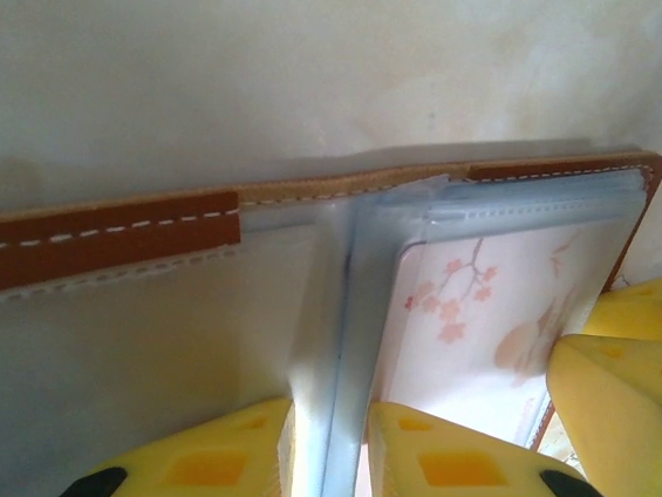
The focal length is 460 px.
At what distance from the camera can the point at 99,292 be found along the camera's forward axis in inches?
2.54

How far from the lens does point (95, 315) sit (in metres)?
0.066

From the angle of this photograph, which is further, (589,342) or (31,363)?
(589,342)

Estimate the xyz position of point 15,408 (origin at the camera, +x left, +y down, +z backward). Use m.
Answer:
(0.047, 0.024, -0.067)

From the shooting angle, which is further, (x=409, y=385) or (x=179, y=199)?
(x=409, y=385)

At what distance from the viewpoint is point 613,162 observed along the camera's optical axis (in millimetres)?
99

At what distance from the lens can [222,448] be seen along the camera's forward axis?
2.78 inches

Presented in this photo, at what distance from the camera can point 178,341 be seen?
0.074 m

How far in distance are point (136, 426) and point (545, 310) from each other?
0.085 metres

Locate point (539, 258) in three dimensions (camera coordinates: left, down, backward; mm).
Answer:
(-41, 2, -91)

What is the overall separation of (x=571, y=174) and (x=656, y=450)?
5.2cm

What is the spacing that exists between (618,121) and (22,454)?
0.127m

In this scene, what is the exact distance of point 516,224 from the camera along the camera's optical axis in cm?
8.4

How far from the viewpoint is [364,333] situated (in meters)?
0.084

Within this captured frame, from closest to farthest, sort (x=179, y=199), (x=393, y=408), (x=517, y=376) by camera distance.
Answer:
1. (x=179, y=199)
2. (x=393, y=408)
3. (x=517, y=376)

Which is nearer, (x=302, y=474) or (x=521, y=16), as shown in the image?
(x=521, y=16)

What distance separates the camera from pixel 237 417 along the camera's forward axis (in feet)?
0.263

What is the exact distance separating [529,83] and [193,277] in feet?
0.218

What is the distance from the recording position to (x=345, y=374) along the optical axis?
0.090 m

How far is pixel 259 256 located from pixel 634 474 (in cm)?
7.7

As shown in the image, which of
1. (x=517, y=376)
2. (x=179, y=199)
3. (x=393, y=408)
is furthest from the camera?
(x=517, y=376)

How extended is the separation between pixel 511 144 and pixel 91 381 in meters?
0.083

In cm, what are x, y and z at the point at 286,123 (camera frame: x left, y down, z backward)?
(0.6, -1.8, -6.6)
